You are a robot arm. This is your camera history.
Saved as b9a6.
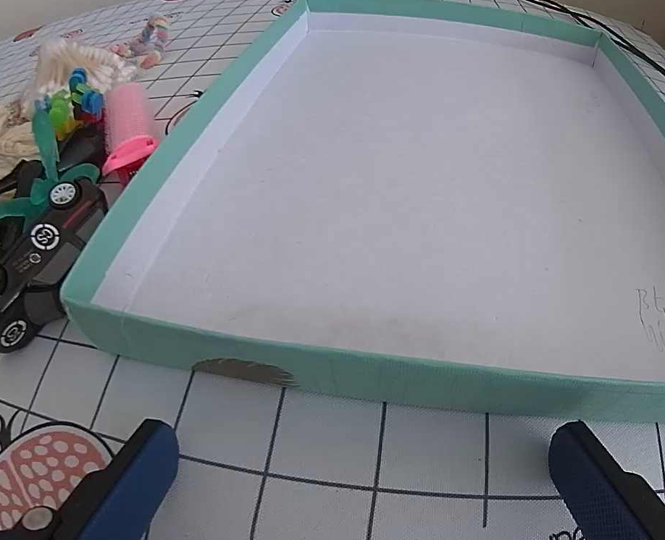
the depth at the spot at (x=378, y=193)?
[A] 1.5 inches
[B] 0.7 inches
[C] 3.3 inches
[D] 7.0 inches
D
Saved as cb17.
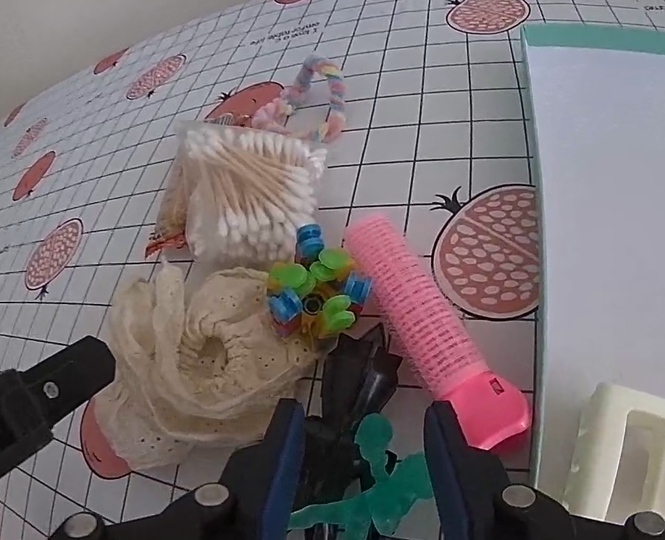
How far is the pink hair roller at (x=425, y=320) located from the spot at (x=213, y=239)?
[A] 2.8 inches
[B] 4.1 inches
B
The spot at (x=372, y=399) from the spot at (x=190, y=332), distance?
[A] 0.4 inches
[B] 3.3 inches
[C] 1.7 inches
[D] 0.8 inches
B
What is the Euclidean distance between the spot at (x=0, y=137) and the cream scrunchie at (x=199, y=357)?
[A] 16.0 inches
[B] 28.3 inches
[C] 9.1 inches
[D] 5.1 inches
B
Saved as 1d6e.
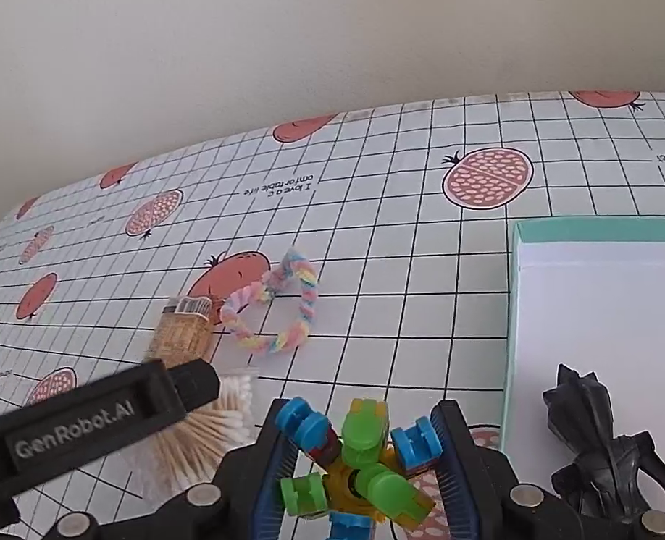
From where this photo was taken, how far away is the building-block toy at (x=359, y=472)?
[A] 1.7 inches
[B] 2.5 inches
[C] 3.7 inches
C
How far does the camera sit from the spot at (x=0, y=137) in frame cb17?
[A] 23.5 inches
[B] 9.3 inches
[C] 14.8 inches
A
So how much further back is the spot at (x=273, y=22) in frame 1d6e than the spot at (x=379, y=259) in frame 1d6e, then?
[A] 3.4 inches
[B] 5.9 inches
B
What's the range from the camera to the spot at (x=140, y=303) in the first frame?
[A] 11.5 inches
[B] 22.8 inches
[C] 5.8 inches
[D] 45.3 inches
C
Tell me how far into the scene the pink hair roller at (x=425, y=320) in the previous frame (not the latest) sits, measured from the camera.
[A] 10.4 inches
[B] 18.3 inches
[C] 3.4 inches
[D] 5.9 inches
D
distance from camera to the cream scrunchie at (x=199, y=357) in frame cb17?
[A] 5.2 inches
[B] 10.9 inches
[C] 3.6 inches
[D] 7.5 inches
D
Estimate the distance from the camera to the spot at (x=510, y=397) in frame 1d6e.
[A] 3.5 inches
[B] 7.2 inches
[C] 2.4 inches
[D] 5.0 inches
B
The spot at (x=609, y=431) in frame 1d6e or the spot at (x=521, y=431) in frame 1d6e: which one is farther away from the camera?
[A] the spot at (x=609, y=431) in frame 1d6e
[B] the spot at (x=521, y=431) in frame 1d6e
B
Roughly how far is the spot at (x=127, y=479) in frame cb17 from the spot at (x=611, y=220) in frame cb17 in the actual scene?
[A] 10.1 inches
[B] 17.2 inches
A
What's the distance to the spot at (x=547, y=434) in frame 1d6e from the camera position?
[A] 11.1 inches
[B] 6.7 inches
B
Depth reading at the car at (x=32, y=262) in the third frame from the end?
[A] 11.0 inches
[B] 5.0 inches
B
